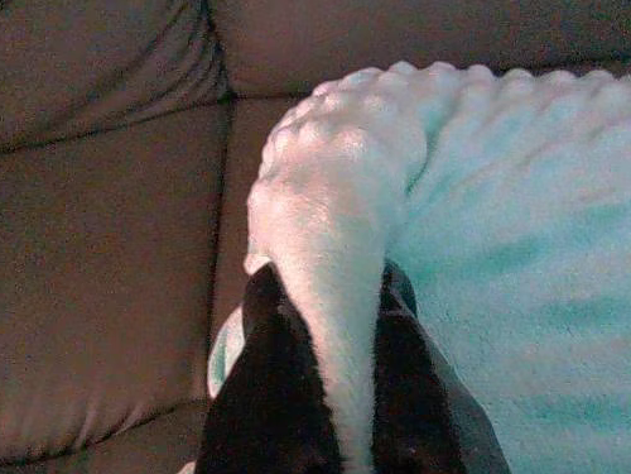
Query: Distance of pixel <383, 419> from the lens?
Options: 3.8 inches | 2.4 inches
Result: 2.4 inches
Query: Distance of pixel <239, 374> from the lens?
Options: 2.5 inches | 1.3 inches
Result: 2.5 inches
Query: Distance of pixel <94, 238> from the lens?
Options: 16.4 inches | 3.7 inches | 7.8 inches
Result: 16.4 inches
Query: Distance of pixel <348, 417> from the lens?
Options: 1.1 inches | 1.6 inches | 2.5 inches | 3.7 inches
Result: 2.5 inches
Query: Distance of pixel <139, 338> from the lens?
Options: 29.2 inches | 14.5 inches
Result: 14.5 inches
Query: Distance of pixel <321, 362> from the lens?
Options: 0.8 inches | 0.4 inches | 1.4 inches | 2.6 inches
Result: 2.6 inches
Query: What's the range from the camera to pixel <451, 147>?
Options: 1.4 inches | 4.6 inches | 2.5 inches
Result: 4.6 inches
